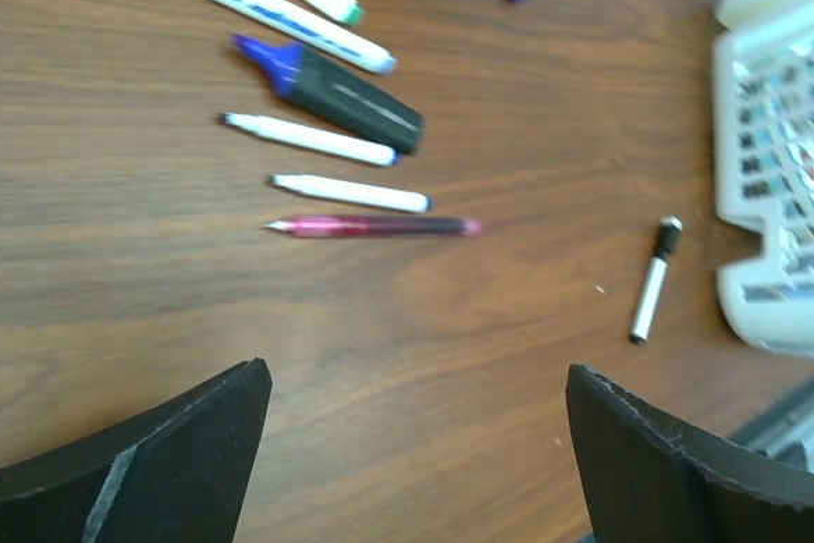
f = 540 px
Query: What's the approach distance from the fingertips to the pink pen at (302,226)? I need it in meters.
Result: 0.104 m
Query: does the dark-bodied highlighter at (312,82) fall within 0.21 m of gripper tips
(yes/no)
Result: yes
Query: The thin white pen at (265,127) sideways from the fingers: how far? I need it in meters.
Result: left 0.071 m
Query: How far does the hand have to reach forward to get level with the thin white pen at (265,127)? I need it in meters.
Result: 0.130 m
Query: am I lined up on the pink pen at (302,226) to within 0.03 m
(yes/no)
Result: no
